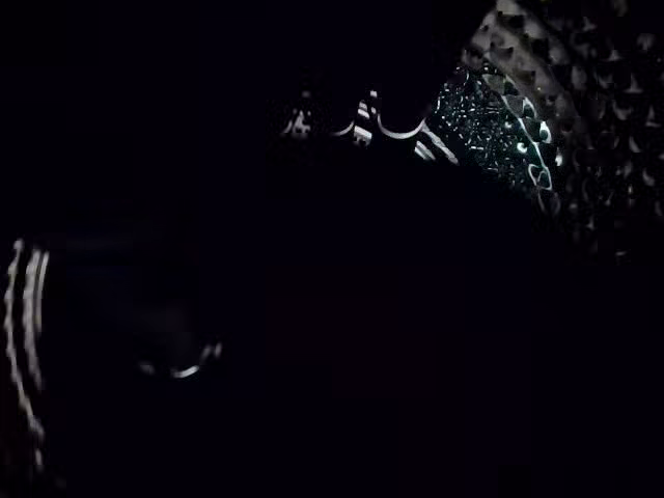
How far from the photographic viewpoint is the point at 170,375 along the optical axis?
9.6 cm

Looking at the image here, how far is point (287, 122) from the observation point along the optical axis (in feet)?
0.298

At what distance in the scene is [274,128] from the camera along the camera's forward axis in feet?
0.294

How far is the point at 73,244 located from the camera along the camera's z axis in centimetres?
7.8

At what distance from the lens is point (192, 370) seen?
9.7 cm

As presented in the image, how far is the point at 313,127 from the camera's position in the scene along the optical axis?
0.095 meters

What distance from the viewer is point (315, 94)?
8.8cm

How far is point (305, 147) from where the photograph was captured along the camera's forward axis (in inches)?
3.86

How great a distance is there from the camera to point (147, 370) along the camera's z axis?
94 mm
